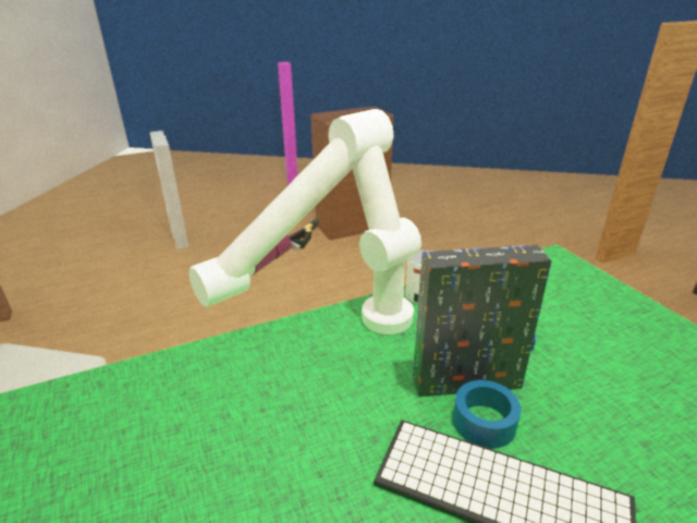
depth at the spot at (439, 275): 765 mm
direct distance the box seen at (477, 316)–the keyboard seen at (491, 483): 254 mm
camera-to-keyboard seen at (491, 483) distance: 729 mm
